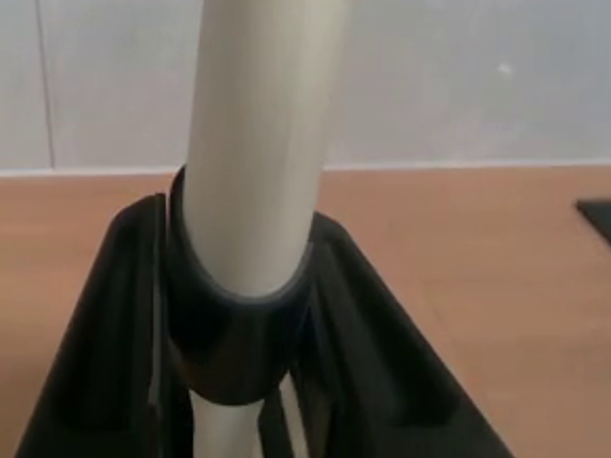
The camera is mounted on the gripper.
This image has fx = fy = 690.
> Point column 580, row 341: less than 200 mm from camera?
No.
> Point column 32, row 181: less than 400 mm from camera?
No.
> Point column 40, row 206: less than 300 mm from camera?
No.
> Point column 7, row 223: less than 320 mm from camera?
No.
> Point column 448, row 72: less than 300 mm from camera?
No.
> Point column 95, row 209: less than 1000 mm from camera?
Yes.
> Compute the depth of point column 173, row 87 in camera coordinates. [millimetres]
661 mm.
